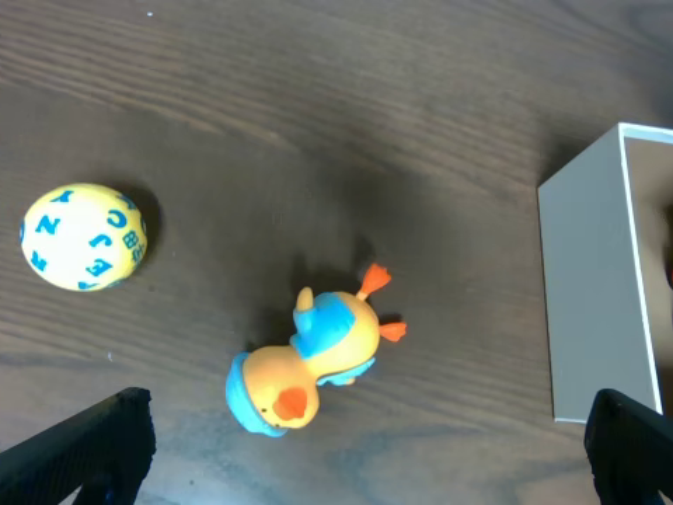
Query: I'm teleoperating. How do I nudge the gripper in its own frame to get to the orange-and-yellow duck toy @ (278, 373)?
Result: left by 4.9 cm, down by 10.3 cm, forward by 13.1 cm
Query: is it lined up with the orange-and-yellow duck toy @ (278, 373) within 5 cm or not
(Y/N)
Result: N
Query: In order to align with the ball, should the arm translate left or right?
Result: left
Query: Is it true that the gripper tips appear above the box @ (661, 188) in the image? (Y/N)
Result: N
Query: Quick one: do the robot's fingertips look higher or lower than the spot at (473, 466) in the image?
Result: higher
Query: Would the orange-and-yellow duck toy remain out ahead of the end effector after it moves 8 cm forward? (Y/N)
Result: Y
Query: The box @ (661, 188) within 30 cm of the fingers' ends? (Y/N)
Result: N
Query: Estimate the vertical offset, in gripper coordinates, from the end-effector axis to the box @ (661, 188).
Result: down by 4.3 cm
